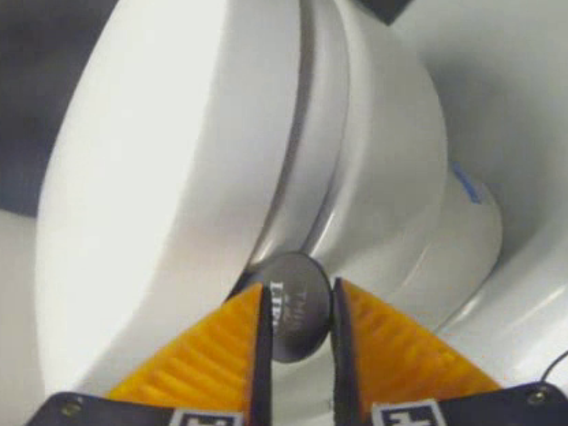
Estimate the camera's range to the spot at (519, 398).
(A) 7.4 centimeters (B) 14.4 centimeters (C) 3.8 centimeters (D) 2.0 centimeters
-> (A) 7.4 centimeters
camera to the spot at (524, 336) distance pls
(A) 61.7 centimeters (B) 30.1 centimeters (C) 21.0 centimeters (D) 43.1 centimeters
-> (D) 43.1 centimeters
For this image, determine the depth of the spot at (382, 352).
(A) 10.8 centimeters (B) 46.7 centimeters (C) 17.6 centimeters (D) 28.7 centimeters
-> (A) 10.8 centimeters
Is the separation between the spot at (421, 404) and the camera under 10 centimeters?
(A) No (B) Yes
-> (B) Yes
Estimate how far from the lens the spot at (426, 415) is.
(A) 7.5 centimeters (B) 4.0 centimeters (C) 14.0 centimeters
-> (A) 7.5 centimeters
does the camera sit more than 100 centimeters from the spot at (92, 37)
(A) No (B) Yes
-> (A) No
